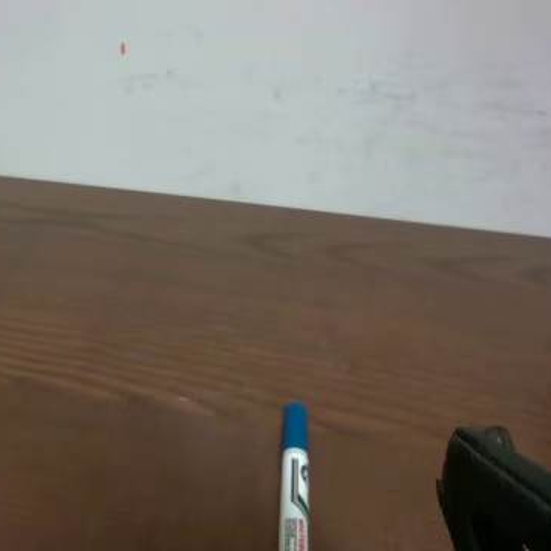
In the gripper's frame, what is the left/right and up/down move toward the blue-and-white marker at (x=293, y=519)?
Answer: right: 43 mm / down: 144 mm
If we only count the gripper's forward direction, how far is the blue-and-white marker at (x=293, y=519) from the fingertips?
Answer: 97 mm
